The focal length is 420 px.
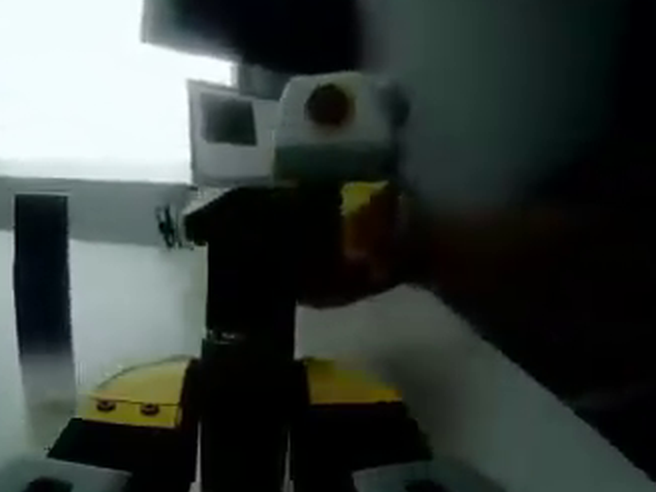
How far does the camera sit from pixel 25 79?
1.176 meters

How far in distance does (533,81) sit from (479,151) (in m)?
0.325

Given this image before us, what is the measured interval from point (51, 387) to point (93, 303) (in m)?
0.248

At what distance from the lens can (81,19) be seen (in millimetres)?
1166

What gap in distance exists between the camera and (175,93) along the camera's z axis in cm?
123.1

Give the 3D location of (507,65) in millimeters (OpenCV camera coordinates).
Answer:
(614, -545, 1210)

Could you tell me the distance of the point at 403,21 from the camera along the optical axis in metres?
1.185

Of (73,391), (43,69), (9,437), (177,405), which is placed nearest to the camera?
(177,405)

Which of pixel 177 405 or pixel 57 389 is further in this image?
pixel 57 389

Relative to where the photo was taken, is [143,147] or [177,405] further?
[143,147]

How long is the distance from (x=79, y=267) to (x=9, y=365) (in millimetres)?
354

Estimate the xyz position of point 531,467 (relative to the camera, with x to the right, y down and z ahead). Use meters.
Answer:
(0.109, 0.114, 0.177)

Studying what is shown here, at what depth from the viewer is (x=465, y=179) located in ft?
4.094

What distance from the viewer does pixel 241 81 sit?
46.86 inches

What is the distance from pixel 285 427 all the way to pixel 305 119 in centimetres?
18.4

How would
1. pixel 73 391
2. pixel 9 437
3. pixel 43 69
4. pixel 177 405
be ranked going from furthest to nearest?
pixel 43 69 > pixel 73 391 > pixel 9 437 > pixel 177 405

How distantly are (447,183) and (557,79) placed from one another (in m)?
0.565

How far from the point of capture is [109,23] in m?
1.179

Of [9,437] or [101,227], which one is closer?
[9,437]

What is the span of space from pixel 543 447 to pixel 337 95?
0.235m

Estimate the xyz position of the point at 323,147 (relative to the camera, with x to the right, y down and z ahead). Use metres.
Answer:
(-0.002, -0.057, 0.243)

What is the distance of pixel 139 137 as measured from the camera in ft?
4.065

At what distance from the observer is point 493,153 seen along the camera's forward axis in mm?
1241
